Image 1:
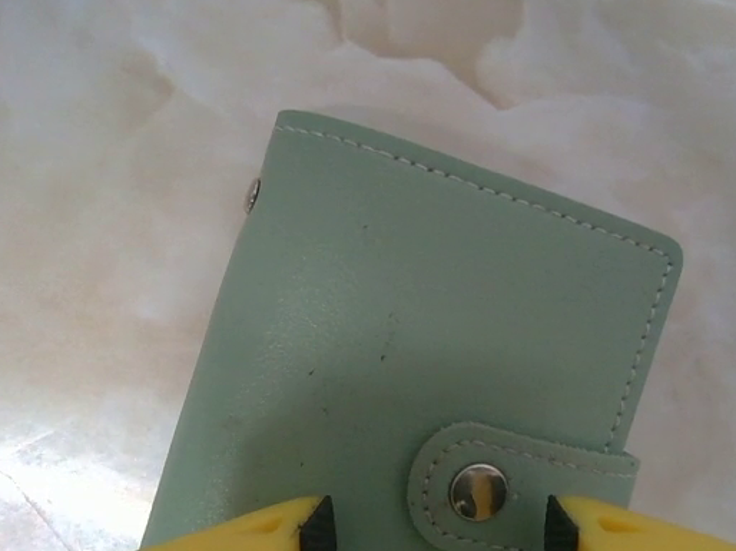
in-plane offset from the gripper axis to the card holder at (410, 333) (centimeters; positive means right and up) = -0.5, 2.7
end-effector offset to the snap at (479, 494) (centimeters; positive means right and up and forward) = 0.6, 0.3, 0.4
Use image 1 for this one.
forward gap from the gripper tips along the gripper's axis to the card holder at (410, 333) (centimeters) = 1.6
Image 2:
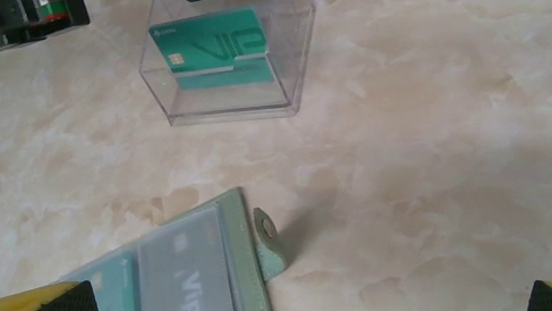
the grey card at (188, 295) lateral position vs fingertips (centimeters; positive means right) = -7.0
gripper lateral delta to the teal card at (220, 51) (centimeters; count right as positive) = -6.2
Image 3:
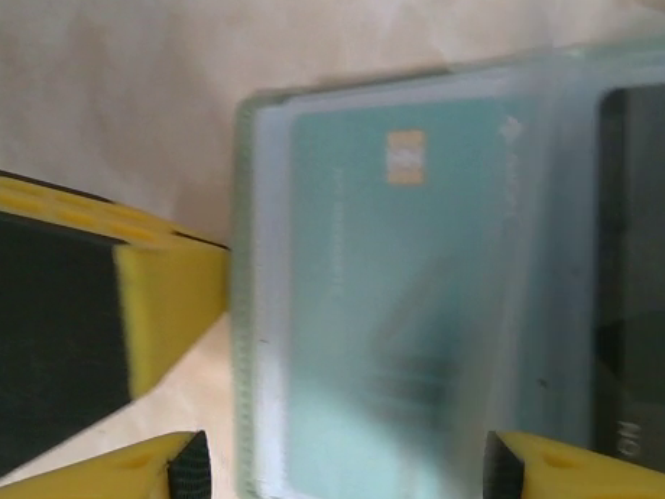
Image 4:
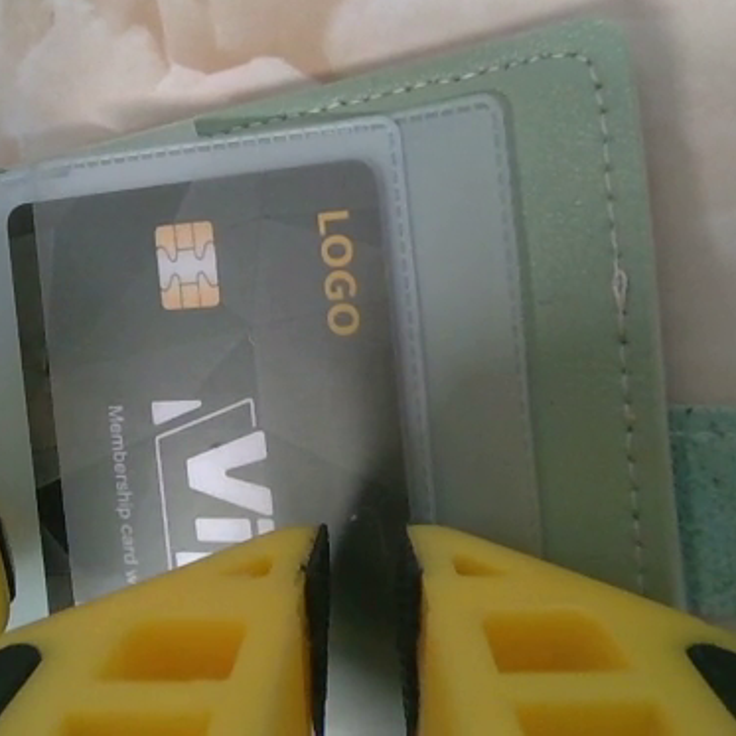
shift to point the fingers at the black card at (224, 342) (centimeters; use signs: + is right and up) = -1.8, 2.0
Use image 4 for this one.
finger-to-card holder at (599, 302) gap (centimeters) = 4.2
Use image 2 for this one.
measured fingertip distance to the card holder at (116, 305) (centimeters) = 22.3
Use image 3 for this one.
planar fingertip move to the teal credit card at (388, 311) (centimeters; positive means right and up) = 0.9, 0.8
